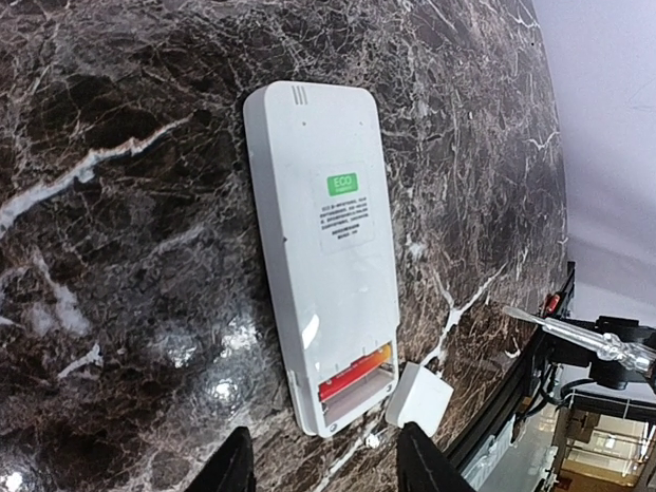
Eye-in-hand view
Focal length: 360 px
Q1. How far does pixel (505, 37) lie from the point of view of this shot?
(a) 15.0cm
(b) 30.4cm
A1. (b)

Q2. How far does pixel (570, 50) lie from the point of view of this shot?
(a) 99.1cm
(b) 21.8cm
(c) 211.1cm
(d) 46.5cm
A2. (d)

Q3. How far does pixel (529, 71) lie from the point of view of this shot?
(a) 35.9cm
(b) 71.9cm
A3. (a)

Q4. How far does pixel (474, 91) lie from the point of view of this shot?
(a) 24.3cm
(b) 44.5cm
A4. (a)

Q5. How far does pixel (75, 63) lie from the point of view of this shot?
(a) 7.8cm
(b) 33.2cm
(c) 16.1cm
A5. (a)

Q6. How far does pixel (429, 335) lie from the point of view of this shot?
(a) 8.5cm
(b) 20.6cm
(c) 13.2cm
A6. (b)

